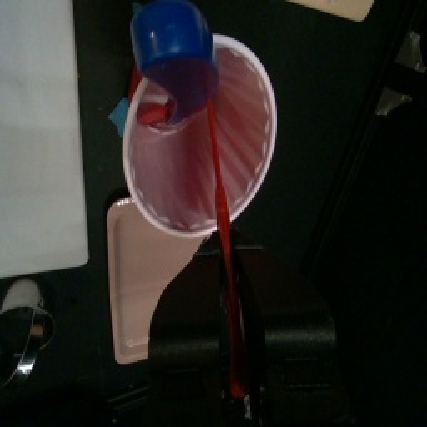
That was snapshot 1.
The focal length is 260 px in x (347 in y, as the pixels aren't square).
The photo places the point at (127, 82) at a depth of 0.239 m.
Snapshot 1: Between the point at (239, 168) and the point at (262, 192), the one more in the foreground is the point at (239, 168).
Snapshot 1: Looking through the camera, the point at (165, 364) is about 0.064 m away.
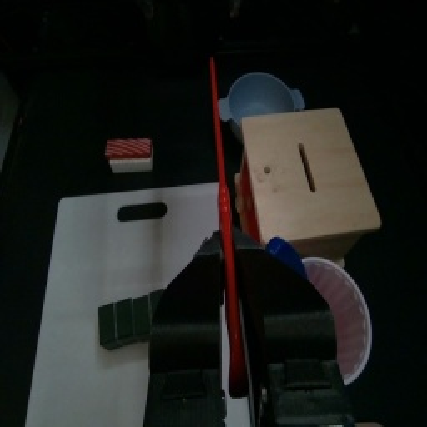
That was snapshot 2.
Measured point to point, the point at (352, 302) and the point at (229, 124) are 0.294 m apart.
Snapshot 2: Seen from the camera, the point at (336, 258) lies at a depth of 0.367 m.
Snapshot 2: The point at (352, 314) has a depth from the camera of 0.300 m.
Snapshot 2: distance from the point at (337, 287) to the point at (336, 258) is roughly 0.064 m
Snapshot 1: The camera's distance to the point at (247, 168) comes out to 0.225 m.
